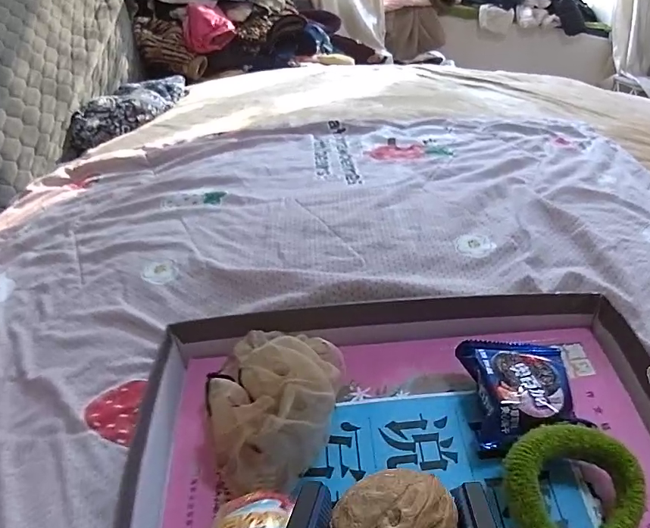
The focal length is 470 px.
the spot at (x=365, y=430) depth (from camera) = 9.8 inches.
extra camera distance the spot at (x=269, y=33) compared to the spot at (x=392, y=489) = 57.9 inches.
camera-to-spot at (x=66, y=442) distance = 10.2 inches.
